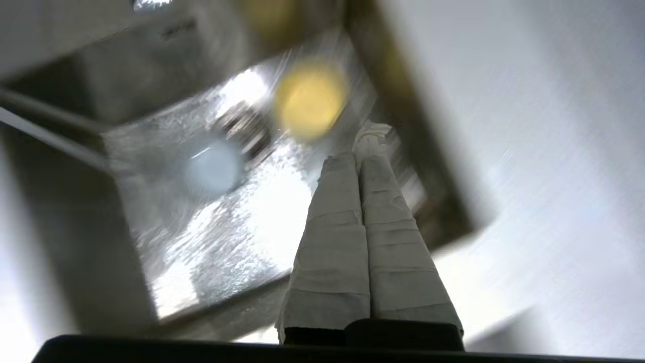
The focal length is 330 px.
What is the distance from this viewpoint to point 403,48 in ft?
1.270

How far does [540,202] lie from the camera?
0.359 metres

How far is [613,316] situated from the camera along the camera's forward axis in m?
0.342

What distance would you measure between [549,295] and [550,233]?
66 millimetres

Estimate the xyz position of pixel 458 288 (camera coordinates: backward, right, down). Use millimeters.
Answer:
(-351, 146, 115)

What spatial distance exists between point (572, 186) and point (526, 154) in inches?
2.41

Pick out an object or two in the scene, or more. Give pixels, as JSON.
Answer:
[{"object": "pale blue bowl", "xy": [214, 169]}, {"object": "yellow bowl", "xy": [310, 98]}]

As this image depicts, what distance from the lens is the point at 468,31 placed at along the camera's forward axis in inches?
15.33

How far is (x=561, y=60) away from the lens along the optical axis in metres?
0.381

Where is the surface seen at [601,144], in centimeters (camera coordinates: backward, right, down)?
(-36.6, 31.7, -4.4)

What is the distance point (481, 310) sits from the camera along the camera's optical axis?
0.348m

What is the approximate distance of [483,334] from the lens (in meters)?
0.345

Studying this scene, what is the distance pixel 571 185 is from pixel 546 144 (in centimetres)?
5.2

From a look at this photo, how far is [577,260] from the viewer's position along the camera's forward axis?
0.350 m

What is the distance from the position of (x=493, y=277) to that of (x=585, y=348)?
11.7 cm
